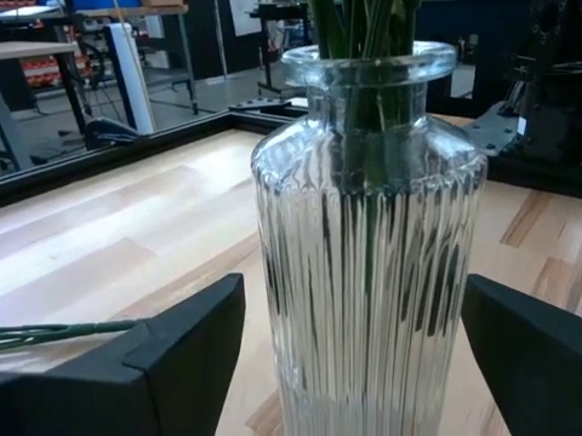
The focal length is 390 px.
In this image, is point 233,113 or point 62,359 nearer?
point 62,359

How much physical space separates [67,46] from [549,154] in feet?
6.858

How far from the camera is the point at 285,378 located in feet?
0.337

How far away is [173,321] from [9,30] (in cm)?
307.5

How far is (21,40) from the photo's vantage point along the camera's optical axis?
97.76 inches

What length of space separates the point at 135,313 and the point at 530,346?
0.632ft

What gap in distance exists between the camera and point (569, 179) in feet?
0.940

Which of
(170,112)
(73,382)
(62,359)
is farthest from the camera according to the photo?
(170,112)

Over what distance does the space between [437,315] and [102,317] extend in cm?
18.5

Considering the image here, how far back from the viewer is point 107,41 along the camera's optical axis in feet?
8.178

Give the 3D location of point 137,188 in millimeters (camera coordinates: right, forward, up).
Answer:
(-137, 364, 27)

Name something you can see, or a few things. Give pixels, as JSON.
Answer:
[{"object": "ribbed glass vase", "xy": [366, 230]}]

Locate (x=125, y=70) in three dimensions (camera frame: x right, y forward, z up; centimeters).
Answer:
(-104.4, 256.4, 93.5)

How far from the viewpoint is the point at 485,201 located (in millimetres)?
290

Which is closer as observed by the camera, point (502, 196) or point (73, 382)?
point (73, 382)

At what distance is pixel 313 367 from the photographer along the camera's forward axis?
93mm

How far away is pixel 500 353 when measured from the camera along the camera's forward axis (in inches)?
3.30

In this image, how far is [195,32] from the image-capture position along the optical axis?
4105 mm
